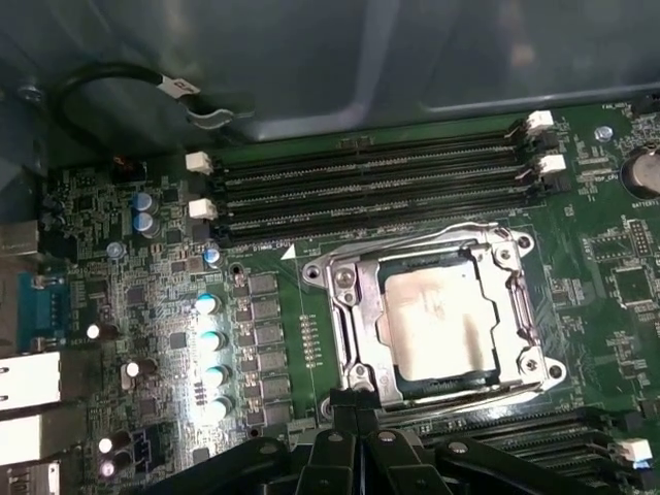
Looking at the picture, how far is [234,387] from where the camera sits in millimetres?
166

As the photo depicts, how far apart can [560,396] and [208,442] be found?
14.7 centimetres

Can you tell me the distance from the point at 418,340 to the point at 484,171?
0.276 ft

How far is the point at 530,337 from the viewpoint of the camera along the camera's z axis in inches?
6.66

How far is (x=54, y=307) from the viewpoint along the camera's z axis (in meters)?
0.165

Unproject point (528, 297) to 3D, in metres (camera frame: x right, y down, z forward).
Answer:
(0.085, 0.019, 0.174)

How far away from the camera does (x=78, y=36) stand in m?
0.118

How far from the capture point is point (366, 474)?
0.111 m

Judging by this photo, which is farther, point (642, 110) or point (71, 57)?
point (642, 110)

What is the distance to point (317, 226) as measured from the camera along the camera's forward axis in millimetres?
180

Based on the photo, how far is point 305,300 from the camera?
0.174m

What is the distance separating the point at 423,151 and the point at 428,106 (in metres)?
0.020

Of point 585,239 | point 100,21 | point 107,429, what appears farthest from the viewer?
point 585,239

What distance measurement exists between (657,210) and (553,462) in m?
0.125

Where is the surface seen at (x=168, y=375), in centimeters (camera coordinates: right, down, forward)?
(-6.6, 5.1, 16.6)

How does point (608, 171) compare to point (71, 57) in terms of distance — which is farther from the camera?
point (608, 171)

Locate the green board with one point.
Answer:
(156,341)

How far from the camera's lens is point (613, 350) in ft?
0.573

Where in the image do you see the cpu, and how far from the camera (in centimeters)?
(438, 315), 16.7 centimeters
